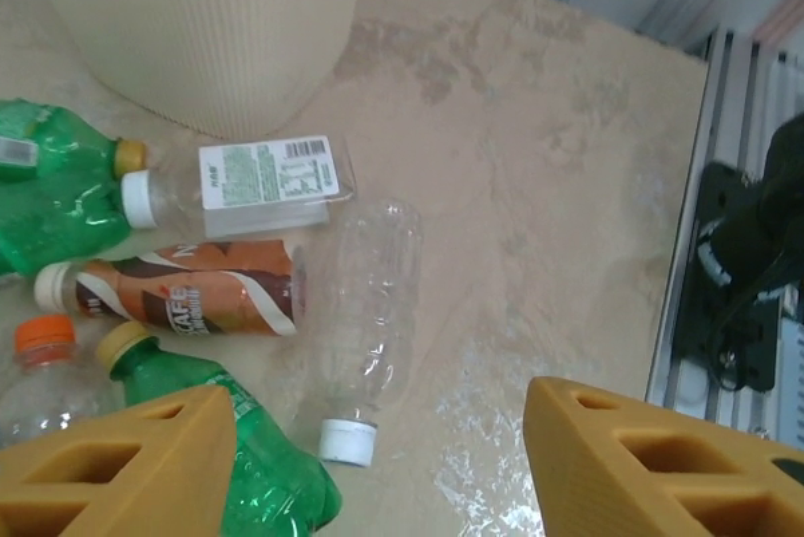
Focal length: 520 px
The left/right gap between the gripper fingers and the brown-labelled bottle near (190,288) measures 0.107 m left.
The lateral correction needed for the green bottle near (262,464) is to the left.
Looking down the gripper's axis, the fingertips are behind the green bottle near (262,464) by 0.115 m.
